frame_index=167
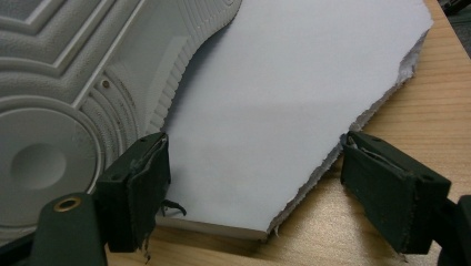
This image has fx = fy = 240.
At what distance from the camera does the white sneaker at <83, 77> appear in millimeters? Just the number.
77

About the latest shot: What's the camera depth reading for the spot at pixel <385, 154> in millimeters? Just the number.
69

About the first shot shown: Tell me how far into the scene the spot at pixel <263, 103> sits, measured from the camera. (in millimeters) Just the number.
118

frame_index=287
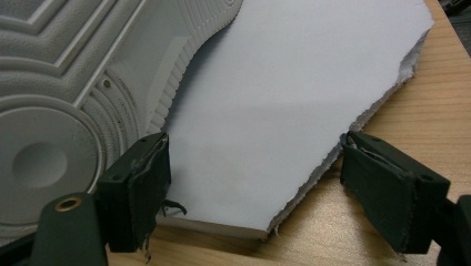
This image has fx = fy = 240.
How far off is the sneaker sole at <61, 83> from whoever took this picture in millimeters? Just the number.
72

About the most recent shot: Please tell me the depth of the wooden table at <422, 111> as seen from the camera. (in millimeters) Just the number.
113

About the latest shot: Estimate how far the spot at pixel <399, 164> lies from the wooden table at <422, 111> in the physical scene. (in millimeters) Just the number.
69

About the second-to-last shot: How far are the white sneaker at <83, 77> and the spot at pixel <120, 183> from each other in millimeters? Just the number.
40

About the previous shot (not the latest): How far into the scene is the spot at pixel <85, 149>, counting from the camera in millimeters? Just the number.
79

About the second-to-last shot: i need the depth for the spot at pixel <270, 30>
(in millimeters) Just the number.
153

